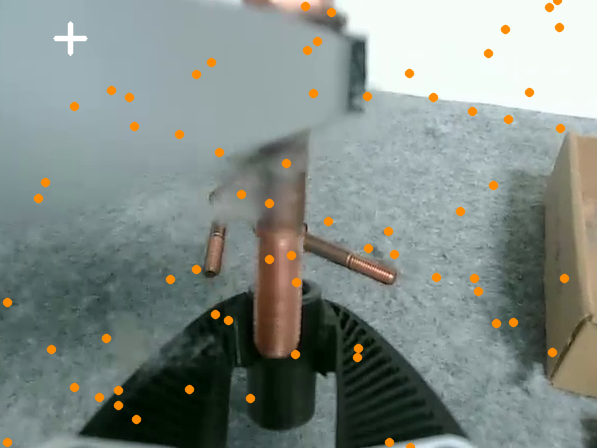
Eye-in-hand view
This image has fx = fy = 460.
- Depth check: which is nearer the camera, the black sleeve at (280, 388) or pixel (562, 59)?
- The black sleeve at (280, 388)
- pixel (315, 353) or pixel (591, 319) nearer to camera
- Pixel (315, 353)
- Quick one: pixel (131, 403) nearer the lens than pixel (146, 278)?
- Yes
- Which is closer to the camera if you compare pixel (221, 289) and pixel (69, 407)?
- Pixel (69, 407)
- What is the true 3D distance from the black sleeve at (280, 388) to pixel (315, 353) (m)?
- Approximately 0.012 metres
